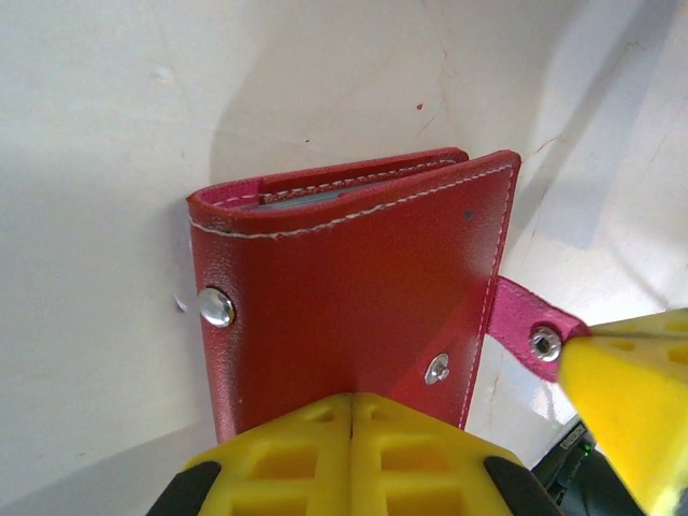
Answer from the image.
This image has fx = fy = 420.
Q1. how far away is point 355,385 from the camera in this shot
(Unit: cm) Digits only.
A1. 8.9

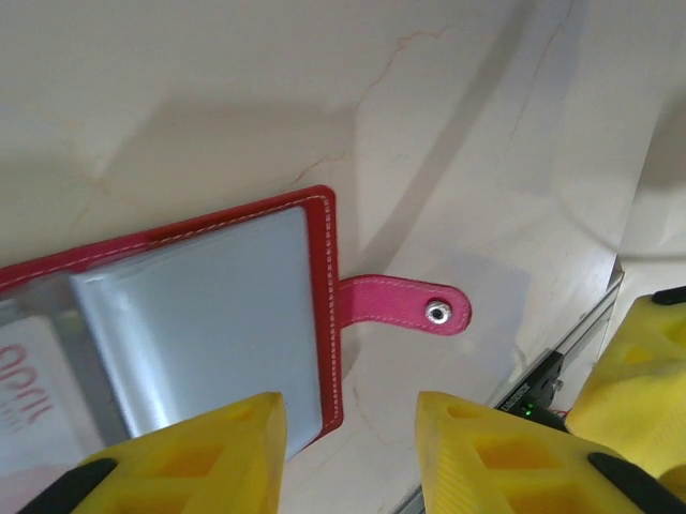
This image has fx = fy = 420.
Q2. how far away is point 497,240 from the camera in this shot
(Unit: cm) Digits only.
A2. 24.3

